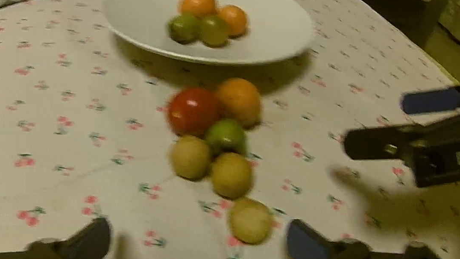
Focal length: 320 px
[request] Would a person carrying the yellow fruit at (238, 95) over to the white plate at (140, 6) have to move it toward the right or the left side of the photo?
Options: right | left
[reply] left
[request] To get the yellowish fruit at (230, 170) onto the yellow fruit at (238, 95), is the required image direction down or up?
Options: down | up
[reply] up
[request] Assess: is the yellow fruit at (238, 95) narrow enough for a finger spread of 10 mm?
Options: Yes | No
[reply] No
[request] The yellowish fruit at (230, 170) doesn't move, so does the white plate at (140, 6) have to travel farther from the camera or closer to the camera to get to it?
Options: closer | farther
[reply] closer
[request] Please say which way the cherry-print cloth at (12, 126) must be moved horizontally for it to be centred in this photo.
Options: left | right
[reply] right
[request] Which way along the image's horizontal axis does the yellowish fruit at (230, 170) need to go to meet the white plate at (140, 6)? Reply with left or right.
Options: left | right
[reply] left
